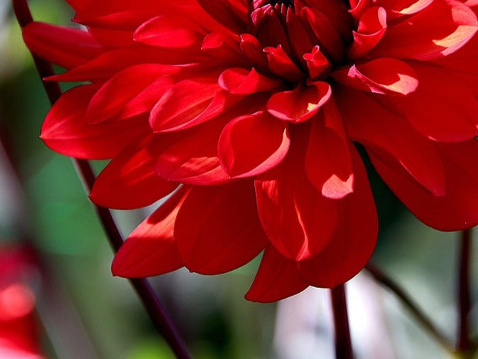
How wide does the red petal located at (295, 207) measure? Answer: Around 1.4 centimetres across.
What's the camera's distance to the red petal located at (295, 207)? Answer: The depth is 24.4 centimetres.
